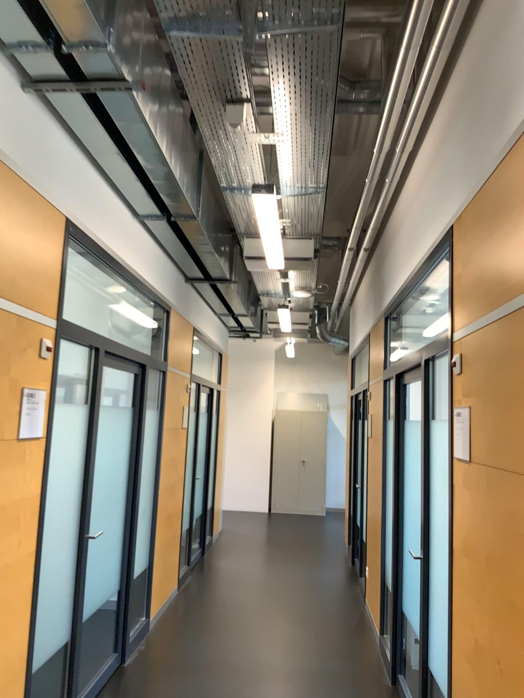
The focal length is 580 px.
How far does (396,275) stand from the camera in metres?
4.20

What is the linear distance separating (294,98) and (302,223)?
1.68 m

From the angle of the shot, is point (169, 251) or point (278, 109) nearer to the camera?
point (278, 109)

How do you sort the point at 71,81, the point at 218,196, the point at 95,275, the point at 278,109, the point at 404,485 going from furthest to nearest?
1. the point at 218,196
2. the point at 404,485
3. the point at 95,275
4. the point at 278,109
5. the point at 71,81

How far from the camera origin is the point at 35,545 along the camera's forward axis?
8.18ft

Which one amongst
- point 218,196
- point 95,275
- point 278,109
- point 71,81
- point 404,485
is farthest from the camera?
point 218,196

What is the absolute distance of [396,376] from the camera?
161 inches

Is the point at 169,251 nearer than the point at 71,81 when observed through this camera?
No

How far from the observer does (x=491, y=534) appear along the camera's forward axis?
193 cm

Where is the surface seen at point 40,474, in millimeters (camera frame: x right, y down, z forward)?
(-928, 562, 2463)

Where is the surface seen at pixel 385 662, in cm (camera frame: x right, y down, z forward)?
(88, 228, 413)

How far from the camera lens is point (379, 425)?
450 cm

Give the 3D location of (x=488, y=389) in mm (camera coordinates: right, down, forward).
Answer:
(804, 171, 2062)

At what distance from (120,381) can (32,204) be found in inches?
63.6

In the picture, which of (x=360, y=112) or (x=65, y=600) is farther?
(x=360, y=112)

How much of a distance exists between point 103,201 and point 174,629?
3.31 meters

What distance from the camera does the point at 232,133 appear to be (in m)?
3.04

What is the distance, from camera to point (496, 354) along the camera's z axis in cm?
202

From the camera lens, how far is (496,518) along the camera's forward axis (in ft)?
6.24

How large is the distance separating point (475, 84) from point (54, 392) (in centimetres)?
225

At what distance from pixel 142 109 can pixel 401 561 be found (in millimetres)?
3173

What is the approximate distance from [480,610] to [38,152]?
2.43 meters

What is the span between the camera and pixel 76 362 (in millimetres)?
3016
